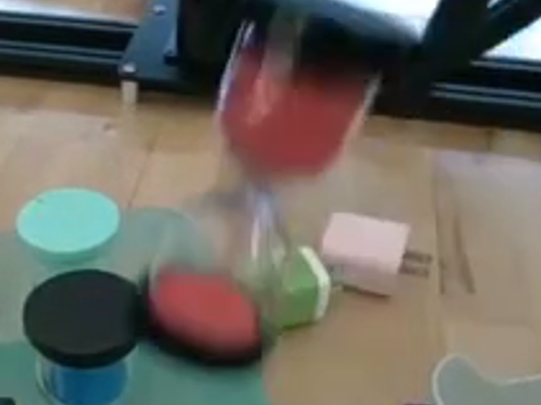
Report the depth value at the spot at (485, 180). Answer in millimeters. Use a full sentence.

In this image, the depth of the spot at (485, 180) is roughly 580 millimeters.

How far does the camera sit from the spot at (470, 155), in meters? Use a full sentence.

The spot at (470, 155) sits 0.605 meters from the camera.

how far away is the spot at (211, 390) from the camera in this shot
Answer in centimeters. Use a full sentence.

Measured from the camera, the spot at (211, 390) is 40.5 centimeters away.

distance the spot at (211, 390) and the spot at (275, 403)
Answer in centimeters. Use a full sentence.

The spot at (211, 390) and the spot at (275, 403) sit about 3.2 centimeters from each other.

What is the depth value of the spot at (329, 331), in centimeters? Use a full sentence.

The camera is separated from the spot at (329, 331) by 44.8 centimeters.

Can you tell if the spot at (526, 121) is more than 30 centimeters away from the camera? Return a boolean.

True

